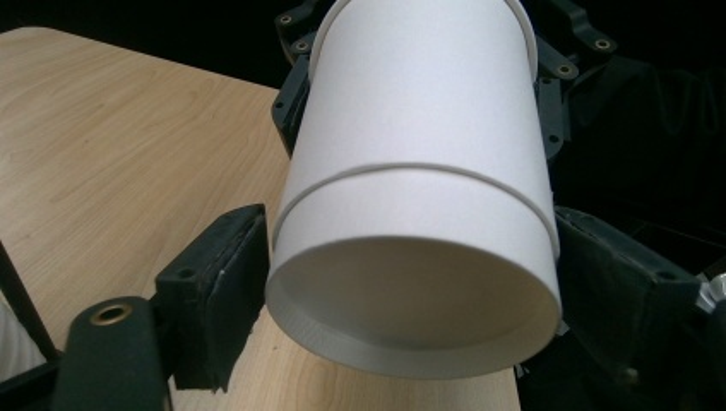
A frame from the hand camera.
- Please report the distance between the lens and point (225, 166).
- approximately 13.8 inches
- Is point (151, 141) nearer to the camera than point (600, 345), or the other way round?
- point (600, 345)
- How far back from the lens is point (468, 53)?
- approximately 3.1 inches
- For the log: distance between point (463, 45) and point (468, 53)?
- approximately 0.1 inches
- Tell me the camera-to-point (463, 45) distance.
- approximately 3.2 inches
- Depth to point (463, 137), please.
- approximately 2.5 inches
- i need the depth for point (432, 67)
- approximately 3.0 inches
